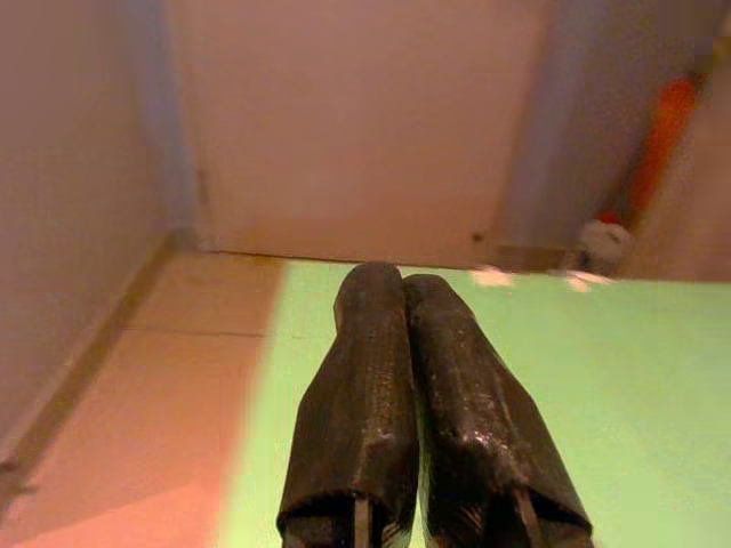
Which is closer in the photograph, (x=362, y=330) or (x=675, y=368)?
(x=362, y=330)

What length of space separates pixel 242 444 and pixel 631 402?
1.089 feet

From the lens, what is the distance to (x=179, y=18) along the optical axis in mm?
1022

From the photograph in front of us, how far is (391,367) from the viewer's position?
0.064 m

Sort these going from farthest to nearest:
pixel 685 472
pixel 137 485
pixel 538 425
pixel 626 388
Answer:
pixel 137 485 → pixel 626 388 → pixel 685 472 → pixel 538 425

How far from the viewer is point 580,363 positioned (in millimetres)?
439

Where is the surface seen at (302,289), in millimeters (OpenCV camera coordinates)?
(-67, 20, 506)

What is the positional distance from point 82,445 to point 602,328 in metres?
0.929

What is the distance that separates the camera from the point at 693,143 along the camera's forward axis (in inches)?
34.19

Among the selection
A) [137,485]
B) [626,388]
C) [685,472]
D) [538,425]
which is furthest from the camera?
[137,485]

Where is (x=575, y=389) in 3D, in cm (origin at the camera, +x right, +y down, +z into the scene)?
(19.0, 10.7, 40.9)

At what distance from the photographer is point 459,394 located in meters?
0.061

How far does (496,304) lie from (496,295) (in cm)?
1.8

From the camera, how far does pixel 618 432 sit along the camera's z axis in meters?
0.372

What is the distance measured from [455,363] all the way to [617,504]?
1.107 feet

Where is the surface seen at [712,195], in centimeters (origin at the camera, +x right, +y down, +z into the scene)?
(63.7, -13.8, 82.6)

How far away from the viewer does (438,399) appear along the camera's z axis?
0.205ft

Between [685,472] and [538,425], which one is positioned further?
[685,472]

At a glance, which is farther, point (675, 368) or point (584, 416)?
point (675, 368)

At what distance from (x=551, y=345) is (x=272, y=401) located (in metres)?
0.278

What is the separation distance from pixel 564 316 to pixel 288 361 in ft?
0.992

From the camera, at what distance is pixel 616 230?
1.123 meters

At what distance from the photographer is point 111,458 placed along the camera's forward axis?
0.863 meters
